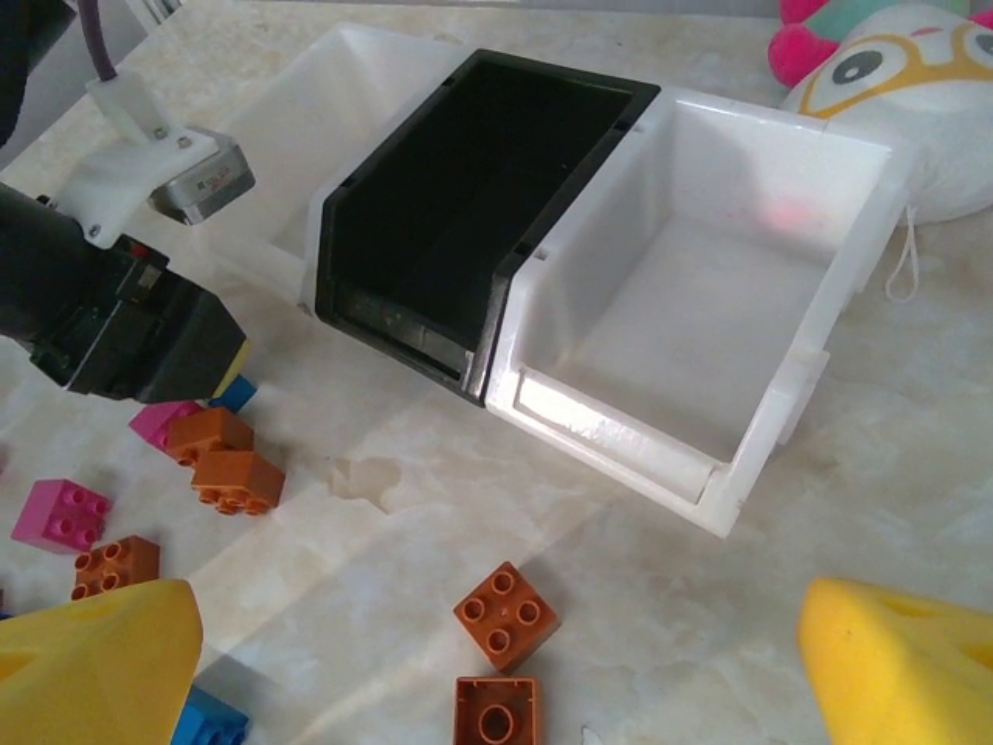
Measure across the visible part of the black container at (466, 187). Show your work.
True span ~ 18.2 cm
Edge pixels: (378, 348), (538, 63)
Span in the image = sqrt((538 - 378)**2 + (348 - 63)**2) = 327 px
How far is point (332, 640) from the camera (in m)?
0.28
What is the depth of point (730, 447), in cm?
28.2
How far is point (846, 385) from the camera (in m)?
0.29
